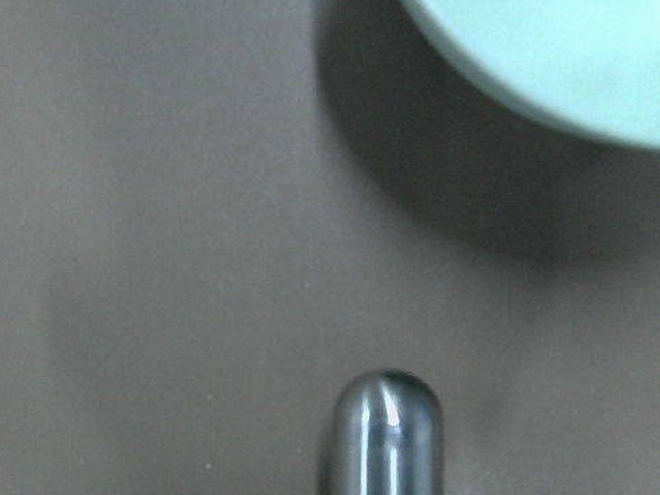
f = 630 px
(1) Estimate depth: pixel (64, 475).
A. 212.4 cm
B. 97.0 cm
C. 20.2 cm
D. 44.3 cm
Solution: C
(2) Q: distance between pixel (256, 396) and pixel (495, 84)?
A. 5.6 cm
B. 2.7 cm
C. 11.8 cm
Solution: C
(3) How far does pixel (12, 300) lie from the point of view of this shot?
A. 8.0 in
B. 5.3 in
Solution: A
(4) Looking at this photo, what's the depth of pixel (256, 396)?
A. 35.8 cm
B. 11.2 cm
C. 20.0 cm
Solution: C
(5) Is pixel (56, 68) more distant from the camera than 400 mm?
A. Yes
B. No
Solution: B
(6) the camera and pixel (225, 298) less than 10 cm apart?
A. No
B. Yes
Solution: A
